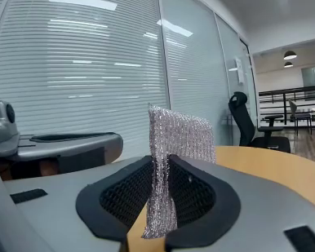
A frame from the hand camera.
How far off is pixel x=105, y=66 from whoever took this picture?
It's 57.3cm away.
Distance of pixel x=261, y=69 from the lens?
It's 250.5cm away.
How far away does pixel x=193, y=113 sit from the point where this was shot?
Around 103.5cm.
What depth would a depth sensor at the camera report for pixel x=218, y=88?
It's 126.2cm away.
distance from pixel x=60, y=113 to pixel x=105, y=66?
Approximately 32.9cm.
Less than 100cm from the camera: is that where pixel x=60, y=113 is?
Yep
Pixel x=138, y=119 from pixel x=193, y=113, distance?
I'd say 52.7cm.
Which one is more distant from the lens: pixel x=83, y=104 or pixel x=138, y=119?
pixel x=138, y=119
